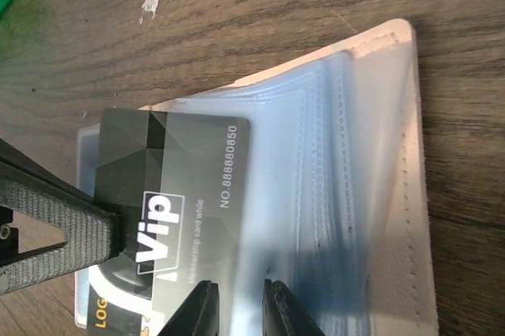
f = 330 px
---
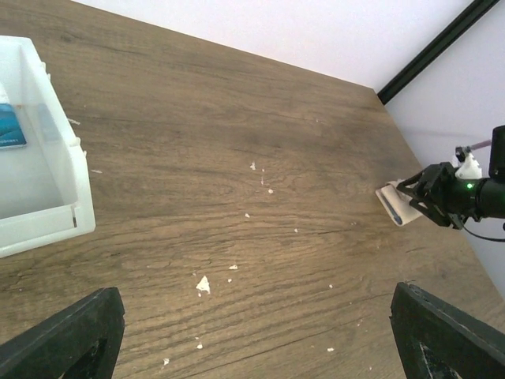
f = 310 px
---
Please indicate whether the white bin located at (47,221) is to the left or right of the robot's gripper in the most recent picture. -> left
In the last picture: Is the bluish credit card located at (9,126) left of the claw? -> yes
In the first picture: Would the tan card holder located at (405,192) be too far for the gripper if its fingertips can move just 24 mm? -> yes
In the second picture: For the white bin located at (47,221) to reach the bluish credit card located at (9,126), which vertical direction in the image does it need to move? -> up
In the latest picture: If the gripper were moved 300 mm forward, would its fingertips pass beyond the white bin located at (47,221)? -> yes
